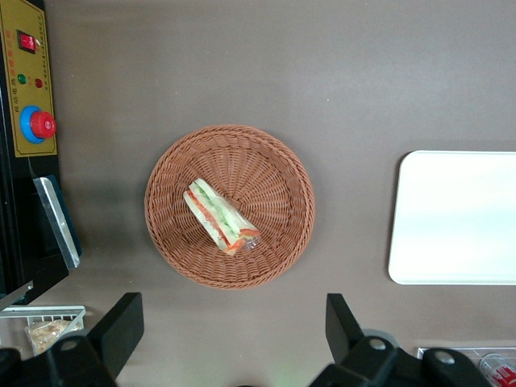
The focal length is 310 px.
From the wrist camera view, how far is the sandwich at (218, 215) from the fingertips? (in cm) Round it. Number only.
34
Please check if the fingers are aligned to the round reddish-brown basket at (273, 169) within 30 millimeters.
no
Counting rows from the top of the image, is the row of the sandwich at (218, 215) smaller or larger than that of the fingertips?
smaller
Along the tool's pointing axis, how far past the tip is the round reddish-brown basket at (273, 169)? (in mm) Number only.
413
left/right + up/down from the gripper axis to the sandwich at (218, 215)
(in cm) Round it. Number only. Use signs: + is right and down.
[-5, 3]
